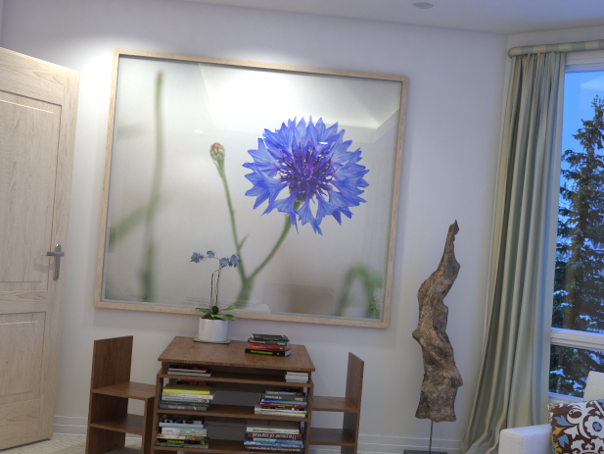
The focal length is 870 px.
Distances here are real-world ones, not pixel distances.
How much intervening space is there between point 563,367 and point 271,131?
211 cm

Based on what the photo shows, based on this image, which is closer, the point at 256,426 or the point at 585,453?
the point at 585,453

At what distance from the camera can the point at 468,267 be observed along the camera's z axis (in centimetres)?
506

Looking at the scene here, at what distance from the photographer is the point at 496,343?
4.91 meters

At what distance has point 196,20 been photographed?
16.4 ft

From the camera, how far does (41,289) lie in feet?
15.3

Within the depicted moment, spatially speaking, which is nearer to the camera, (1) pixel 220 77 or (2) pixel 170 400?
(2) pixel 170 400

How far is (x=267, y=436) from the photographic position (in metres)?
4.11

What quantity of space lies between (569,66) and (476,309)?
148 centimetres

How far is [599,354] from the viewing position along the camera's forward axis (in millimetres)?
4621

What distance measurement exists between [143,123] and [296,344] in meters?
1.53

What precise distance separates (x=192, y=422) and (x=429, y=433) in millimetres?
1615

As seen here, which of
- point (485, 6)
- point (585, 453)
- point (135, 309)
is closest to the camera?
point (585, 453)

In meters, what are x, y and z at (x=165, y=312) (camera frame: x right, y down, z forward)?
(-0.78, 0.49, 4.97)

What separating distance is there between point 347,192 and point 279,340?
1.04 m

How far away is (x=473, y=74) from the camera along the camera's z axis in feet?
16.7

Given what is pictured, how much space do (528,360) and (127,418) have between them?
7.31 ft

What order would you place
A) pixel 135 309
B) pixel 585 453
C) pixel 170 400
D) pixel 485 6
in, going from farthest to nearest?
pixel 135 309 → pixel 485 6 → pixel 170 400 → pixel 585 453

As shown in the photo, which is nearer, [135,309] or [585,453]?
[585,453]

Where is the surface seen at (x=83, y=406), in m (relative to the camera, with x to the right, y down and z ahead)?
(-1.24, 1.02, 4.94)

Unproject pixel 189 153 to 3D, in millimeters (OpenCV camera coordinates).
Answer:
(-639, -416, 4973)

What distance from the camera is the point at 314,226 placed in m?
5.01

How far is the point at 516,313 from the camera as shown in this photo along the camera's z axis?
4.84 meters
